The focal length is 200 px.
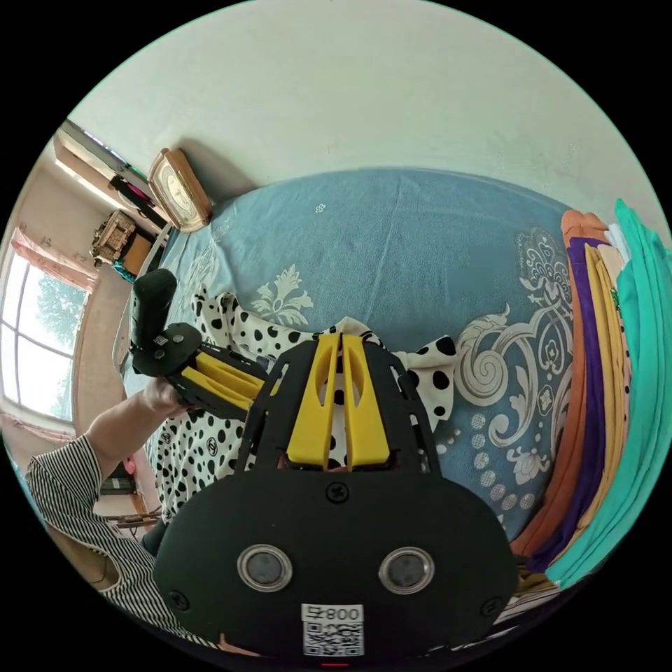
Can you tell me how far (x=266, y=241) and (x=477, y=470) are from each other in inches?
23.27

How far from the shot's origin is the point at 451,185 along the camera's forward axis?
270 mm

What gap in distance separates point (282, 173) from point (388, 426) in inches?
28.87

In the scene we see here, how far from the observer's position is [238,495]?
41 mm

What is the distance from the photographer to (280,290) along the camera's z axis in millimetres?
367

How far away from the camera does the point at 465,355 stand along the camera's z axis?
217 mm

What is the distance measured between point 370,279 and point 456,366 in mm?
178

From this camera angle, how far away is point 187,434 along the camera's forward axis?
38.9 centimetres

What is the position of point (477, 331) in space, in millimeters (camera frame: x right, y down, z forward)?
(184, -12, 217)

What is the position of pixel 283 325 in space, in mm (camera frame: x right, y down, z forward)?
(-94, -27, 344)

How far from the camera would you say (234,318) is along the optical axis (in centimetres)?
39.4

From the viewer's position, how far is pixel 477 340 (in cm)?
21.4

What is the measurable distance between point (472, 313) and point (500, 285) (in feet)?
0.213

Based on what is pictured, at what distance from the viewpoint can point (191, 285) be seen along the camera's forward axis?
57.2cm

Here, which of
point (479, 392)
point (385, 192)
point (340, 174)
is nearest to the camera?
point (479, 392)

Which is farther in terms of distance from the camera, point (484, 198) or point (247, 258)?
point (247, 258)

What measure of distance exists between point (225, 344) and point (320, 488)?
16.19 inches

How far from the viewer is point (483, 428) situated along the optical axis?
0.186 meters

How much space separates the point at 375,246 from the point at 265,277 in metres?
0.238

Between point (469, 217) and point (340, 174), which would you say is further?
point (340, 174)

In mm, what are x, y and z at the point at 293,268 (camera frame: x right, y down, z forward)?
(-84, -142, 367)

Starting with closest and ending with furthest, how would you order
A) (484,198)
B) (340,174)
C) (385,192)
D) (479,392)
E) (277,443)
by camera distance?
1. (277,443)
2. (479,392)
3. (484,198)
4. (385,192)
5. (340,174)
